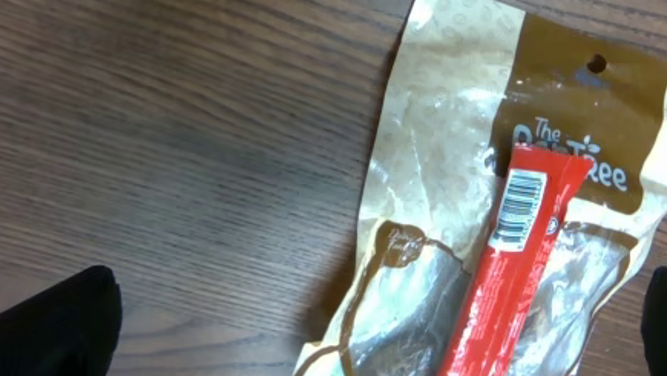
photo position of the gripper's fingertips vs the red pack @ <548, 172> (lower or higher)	lower
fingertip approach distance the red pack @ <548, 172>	3.4 in
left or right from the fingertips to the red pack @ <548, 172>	right
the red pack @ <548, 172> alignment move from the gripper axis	2.6 in to the right; 1.1 in down
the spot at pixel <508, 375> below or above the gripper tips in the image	below
